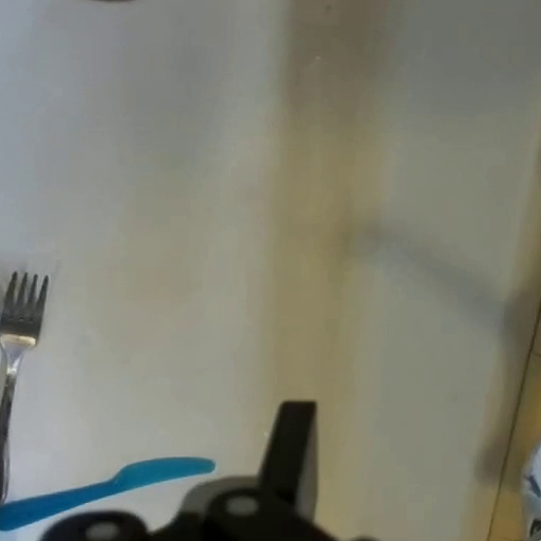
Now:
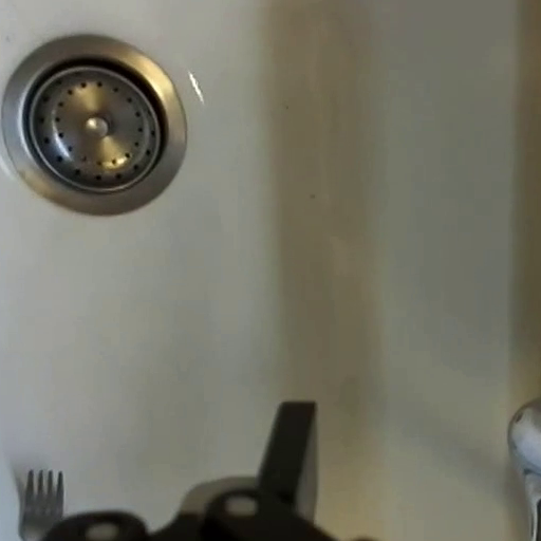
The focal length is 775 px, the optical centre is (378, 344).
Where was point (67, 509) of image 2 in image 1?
[47, 320]
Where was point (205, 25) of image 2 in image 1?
out of view
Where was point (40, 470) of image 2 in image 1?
[24, 273]
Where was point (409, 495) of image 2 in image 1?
[394, 328]
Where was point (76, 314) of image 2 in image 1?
[68, 109]
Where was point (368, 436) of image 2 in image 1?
[355, 269]
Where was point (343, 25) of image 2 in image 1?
out of view
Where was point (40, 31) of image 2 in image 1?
out of view
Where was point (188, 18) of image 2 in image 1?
out of view
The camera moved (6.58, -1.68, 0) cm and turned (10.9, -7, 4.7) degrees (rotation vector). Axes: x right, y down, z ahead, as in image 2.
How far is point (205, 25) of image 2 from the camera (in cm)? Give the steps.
In image 1: out of view, so can't triangulate
Depth by eye ≈ 50.7 cm
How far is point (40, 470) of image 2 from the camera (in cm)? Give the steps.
In image 1: (24, 273)
Lens distortion: small
Corrected for the turn = (24, 273) rotated by (-10.9, 7, -4.7) degrees = (133, 445)
Shift in x = 133 - 40 = 93 px
Pixels from centre = 133 - 378 = -245 px
Depth = (focal length · move right - pixels from centre · move ahead) / shift = (775 · 6.58 - (-245) · 0) / 93 = (5099.5 - 0) / 93 = 5099.5 / 93 = 54.8 cm
